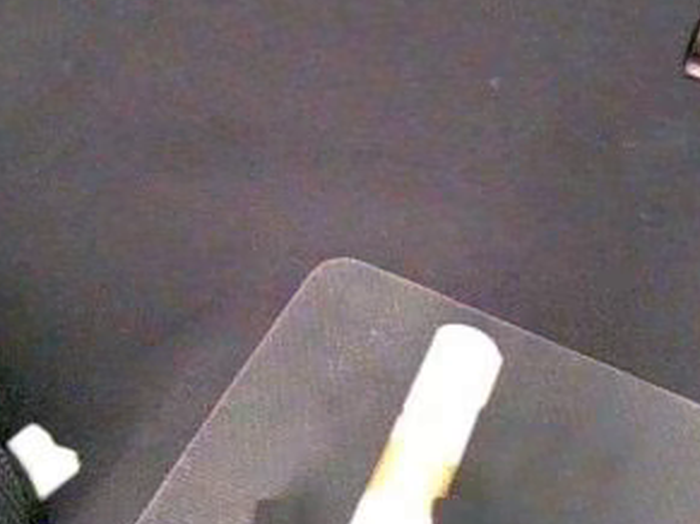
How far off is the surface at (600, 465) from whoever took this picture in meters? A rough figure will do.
0.20
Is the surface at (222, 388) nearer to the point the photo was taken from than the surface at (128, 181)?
yes
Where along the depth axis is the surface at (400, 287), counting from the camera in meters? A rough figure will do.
0.22
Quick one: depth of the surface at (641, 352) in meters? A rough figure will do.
0.22
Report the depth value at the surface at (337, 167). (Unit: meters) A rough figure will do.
0.25
